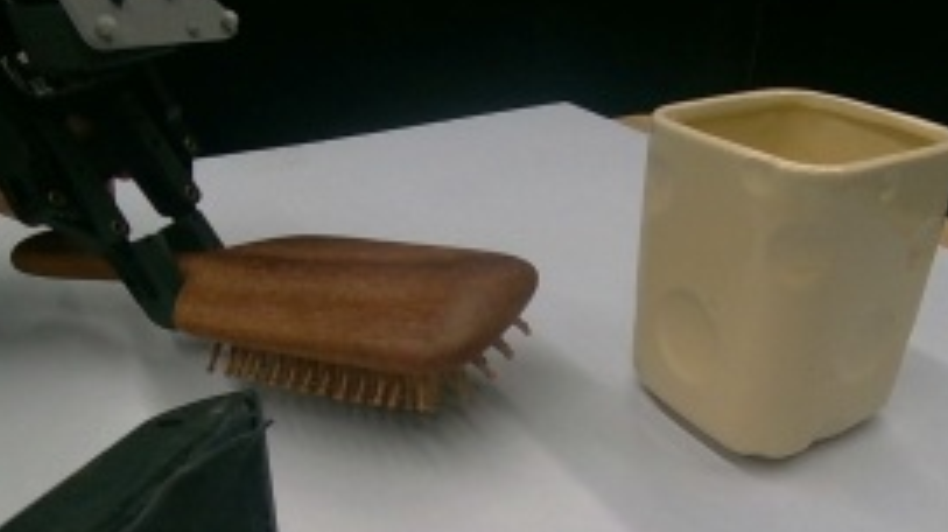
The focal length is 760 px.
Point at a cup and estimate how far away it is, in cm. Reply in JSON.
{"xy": [799, 183], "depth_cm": 21.0}
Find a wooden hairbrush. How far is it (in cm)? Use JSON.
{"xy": [344, 320], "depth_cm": 25.4}
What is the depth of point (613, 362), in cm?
32.6
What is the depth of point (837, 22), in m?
1.437
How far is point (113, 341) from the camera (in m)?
0.338
